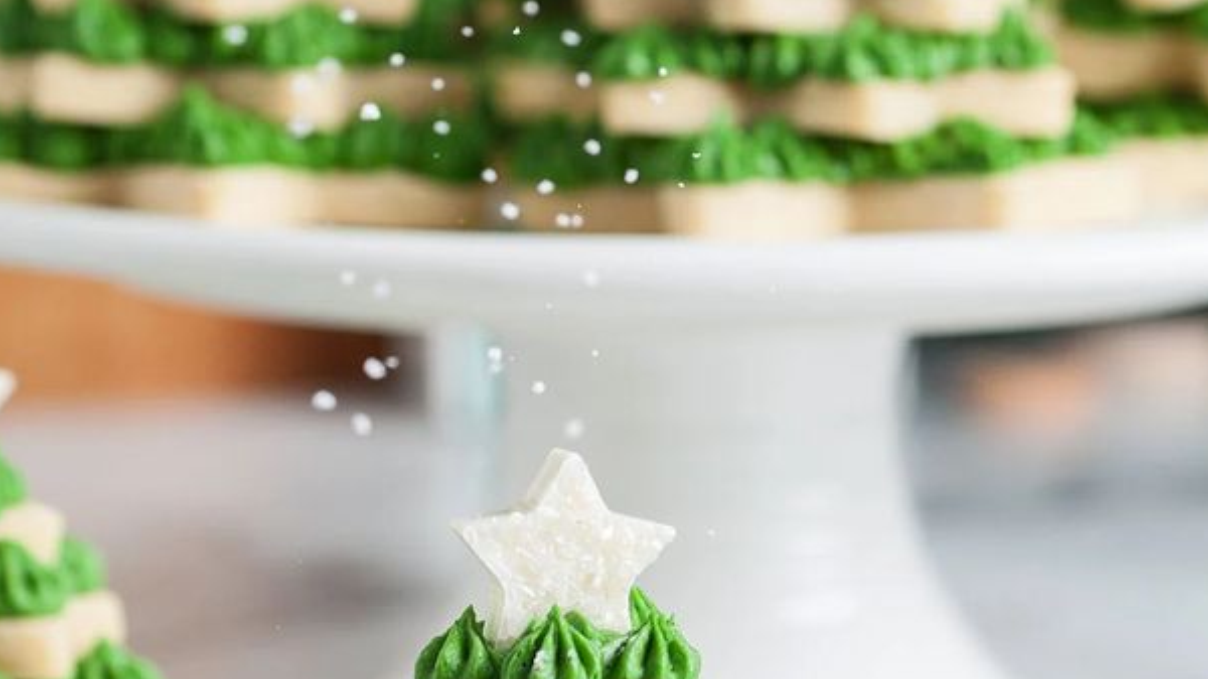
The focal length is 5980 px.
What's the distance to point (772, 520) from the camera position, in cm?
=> 85 cm
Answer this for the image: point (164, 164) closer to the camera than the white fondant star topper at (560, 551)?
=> No
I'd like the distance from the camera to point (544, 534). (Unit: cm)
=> 65 cm
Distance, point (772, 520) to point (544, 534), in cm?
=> 21 cm
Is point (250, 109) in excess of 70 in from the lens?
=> No
